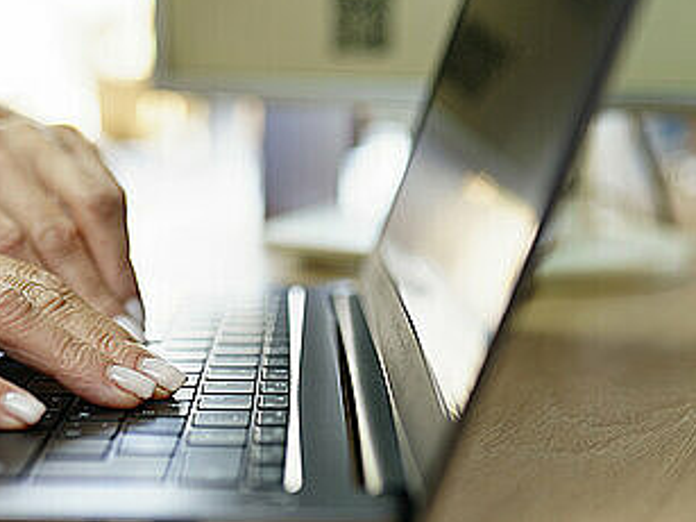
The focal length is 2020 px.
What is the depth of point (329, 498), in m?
0.545
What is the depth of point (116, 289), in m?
0.800
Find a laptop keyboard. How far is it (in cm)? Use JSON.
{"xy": [146, 434], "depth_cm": 60.4}
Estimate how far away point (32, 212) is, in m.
0.795
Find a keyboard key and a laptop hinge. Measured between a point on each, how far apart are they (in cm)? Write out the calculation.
Keyboard key: pixel (105, 470), depth ~ 57.0 cm
Laptop hinge: pixel (366, 400), depth ~ 63.4 cm
Offset across the image ~ 8.0 cm
Depth offset = 63.4 - 57.0 = 6.4 cm
Total distance = sqrt(offset across the image**2 + depth offset**2) = sqrt(8.0**2 + 6.4**2) = 10.2 cm
